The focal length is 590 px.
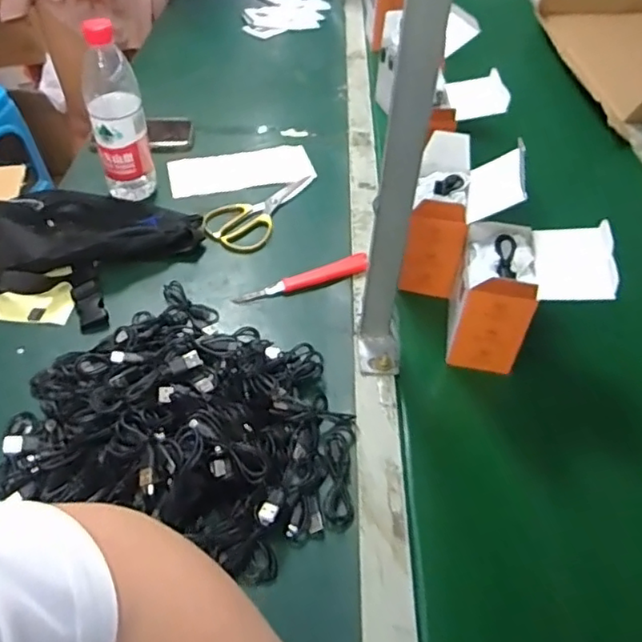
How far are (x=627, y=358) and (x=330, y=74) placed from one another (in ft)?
2.196

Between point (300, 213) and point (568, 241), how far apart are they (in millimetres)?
334

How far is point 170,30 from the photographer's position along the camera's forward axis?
111.9cm

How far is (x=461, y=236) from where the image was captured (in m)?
0.610

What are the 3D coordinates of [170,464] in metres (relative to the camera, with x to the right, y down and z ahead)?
(-0.115, 0.107, 0.463)

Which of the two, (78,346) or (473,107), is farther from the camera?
(473,107)

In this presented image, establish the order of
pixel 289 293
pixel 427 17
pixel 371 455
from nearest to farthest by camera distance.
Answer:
pixel 427 17
pixel 371 455
pixel 289 293

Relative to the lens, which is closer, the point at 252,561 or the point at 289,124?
the point at 252,561

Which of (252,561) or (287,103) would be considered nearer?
(252,561)

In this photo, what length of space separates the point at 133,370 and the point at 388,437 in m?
0.236

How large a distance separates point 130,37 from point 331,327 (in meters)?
1.038

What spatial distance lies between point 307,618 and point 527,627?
21.7 centimetres

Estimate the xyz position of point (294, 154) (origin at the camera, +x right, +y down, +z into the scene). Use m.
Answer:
(-0.039, -0.244, 0.846)

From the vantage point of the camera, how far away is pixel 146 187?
76.3 cm

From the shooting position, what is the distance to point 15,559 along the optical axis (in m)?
0.212

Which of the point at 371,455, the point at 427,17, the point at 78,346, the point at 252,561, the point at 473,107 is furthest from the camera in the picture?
the point at 473,107

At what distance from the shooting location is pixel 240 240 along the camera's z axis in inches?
28.22

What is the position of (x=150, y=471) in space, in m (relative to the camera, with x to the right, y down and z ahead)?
(-0.130, 0.112, 0.460)

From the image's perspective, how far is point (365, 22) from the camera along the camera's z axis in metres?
1.128

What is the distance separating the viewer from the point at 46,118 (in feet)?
5.598

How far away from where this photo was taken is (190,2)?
1.203 metres

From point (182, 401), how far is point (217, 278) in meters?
0.211

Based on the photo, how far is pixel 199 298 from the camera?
0.655 metres
